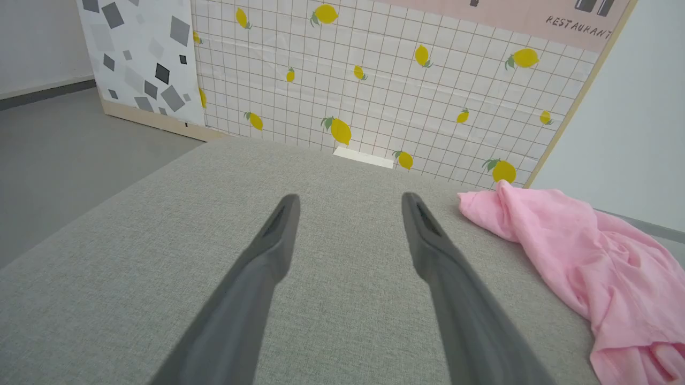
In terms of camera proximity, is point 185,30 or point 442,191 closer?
point 442,191

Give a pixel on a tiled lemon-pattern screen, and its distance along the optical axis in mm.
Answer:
(375,80), 825 mm

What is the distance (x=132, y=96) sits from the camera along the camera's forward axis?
1.08 metres

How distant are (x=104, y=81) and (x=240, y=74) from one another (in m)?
0.67

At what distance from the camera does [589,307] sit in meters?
0.23

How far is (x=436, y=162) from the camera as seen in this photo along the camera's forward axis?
911mm

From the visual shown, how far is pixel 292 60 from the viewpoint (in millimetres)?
852

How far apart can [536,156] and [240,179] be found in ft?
2.95

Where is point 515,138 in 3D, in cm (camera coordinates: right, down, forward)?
(54.7, -13.5, 81.1)

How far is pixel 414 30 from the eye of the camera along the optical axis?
735 millimetres

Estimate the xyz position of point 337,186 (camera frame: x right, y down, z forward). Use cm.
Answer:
(-0.5, 0.7, 35.9)

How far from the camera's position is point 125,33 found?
934 millimetres

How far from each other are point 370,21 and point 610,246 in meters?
0.75

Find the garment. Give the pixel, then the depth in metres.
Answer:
(577, 256), 0.262 metres

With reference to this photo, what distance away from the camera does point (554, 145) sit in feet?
2.60

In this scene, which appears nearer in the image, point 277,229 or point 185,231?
point 277,229

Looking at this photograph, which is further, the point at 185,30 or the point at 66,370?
the point at 185,30

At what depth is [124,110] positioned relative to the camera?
1.13m

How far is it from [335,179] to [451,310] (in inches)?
12.51
